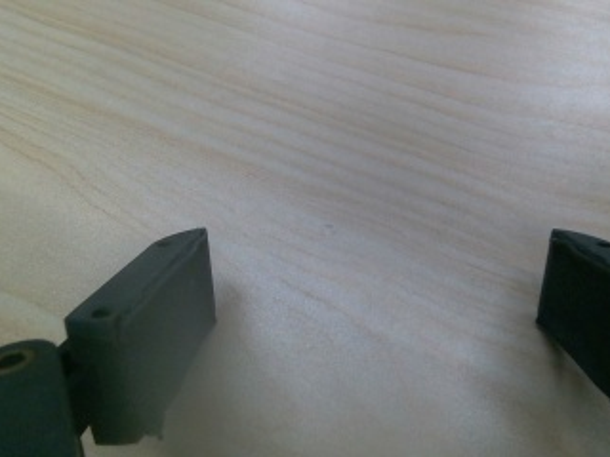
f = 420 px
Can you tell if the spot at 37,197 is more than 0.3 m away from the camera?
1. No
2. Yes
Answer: 1.
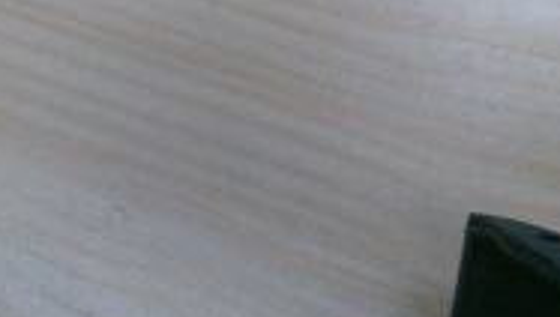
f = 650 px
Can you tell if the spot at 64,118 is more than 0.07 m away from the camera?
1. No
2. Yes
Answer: 2.
